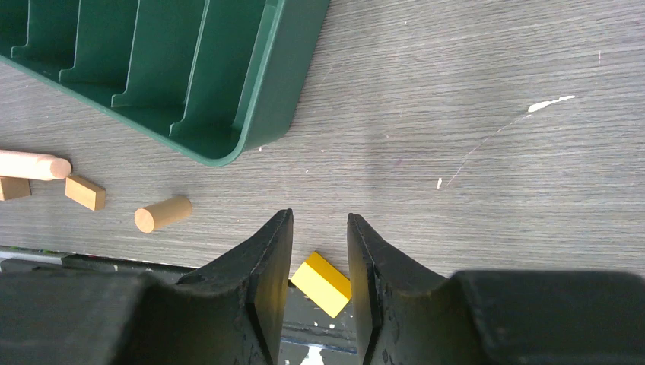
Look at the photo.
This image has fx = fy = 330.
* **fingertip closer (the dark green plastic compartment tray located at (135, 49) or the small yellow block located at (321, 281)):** The small yellow block
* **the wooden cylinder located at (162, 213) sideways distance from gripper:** Left 15.2 centimetres
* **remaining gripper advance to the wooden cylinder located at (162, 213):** 9.4 centimetres
